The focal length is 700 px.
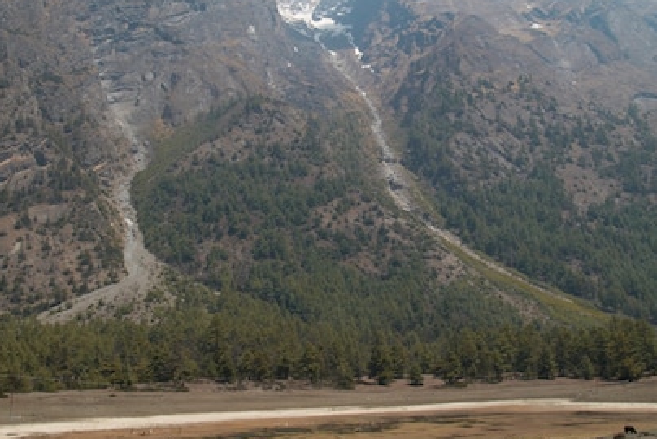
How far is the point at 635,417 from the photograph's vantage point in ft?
252

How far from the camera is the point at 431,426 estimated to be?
78.7 m

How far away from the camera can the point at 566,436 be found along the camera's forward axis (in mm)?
60152

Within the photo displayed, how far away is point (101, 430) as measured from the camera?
80.6m

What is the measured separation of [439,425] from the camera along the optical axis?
8052 centimetres

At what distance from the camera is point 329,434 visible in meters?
72.0

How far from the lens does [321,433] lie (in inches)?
2916

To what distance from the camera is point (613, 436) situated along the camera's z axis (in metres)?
53.0

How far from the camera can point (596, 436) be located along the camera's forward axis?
5795 cm
